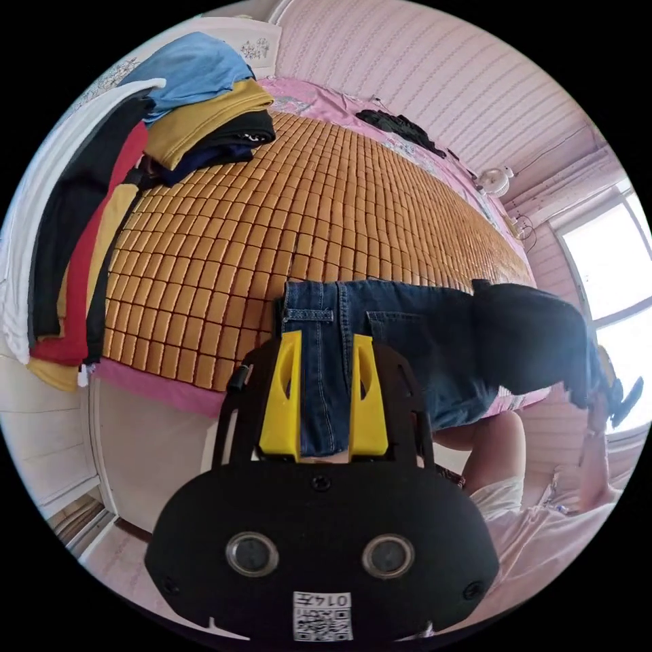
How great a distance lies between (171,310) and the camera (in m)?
0.199

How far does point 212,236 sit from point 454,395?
469 mm

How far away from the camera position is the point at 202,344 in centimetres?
20.7

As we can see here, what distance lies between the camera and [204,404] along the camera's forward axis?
0.674 feet

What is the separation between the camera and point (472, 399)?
28.8 cm

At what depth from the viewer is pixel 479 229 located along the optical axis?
0.605 metres

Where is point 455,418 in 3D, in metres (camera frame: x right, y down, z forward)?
(0.232, 0.158, 0.286)

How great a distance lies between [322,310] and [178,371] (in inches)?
7.81

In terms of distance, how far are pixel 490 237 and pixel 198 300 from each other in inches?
43.81

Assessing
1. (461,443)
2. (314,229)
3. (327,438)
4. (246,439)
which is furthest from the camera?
(461,443)

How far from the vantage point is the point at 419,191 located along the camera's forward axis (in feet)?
1.562

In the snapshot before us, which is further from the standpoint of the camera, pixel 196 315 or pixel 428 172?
pixel 428 172

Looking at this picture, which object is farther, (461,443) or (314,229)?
(461,443)

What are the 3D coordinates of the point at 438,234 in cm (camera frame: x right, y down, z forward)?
(30.0, -27.0, 43.7)

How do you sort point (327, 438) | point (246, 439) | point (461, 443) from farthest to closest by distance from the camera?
1. point (461, 443)
2. point (327, 438)
3. point (246, 439)

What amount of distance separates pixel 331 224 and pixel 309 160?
0.221 meters

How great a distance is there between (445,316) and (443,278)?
139 millimetres

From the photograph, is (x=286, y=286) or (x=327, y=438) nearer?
(x=327, y=438)

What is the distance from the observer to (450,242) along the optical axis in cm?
45.7

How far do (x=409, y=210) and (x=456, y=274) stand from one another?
20.4 cm

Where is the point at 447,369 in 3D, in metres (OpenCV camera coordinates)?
(0.200, 0.062, 0.286)

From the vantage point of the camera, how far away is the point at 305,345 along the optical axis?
0.726ft

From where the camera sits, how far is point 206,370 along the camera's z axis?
0.664 feet
